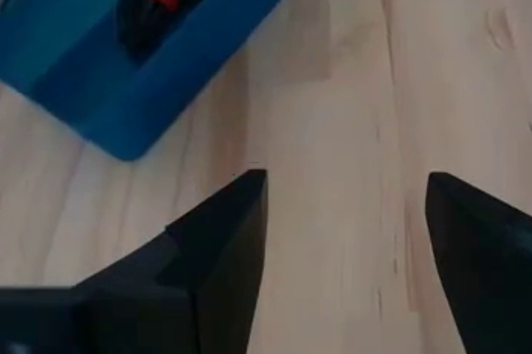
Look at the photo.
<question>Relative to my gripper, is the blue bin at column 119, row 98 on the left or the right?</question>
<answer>left</answer>
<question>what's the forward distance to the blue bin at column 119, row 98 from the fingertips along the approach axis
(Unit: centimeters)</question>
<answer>23.0</answer>
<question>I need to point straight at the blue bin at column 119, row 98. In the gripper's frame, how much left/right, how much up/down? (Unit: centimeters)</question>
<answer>14.5 to the left, 5.2 down</answer>
